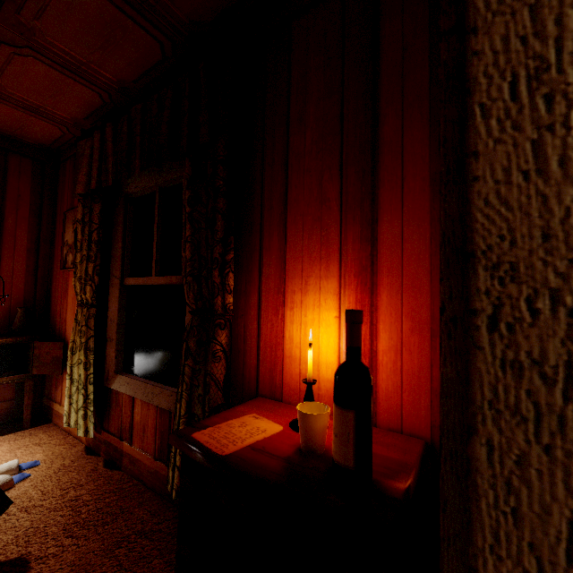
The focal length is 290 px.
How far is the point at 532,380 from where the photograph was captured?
0.39m

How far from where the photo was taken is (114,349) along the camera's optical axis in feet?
7.54

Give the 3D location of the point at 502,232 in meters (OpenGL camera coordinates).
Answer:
(0.31, 0.08, -0.42)

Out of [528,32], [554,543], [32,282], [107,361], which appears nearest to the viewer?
[554,543]

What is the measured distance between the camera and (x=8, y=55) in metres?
1.93

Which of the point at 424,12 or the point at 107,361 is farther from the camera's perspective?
the point at 107,361

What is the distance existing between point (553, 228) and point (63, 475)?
118 inches

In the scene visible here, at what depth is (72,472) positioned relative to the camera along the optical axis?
2.14 metres

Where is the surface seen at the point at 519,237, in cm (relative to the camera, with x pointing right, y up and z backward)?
(33, 7, -40)

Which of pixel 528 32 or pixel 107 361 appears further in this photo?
pixel 107 361

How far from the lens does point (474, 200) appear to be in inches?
17.2

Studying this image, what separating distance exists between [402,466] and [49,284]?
3.86 meters

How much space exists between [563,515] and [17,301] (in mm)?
4159

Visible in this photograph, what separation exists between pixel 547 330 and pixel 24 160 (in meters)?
4.39

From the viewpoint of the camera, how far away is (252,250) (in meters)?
1.57

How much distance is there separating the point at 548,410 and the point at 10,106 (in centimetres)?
382

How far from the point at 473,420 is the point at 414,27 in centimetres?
147

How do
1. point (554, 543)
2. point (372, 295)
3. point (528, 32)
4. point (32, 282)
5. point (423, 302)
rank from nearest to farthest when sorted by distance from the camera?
point (554, 543)
point (528, 32)
point (423, 302)
point (372, 295)
point (32, 282)

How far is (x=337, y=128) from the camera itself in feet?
4.36

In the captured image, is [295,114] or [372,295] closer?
[372,295]

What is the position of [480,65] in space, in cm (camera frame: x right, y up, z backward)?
(30, 34, -44)

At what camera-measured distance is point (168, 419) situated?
1.90 m

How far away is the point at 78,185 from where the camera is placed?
90.8 inches
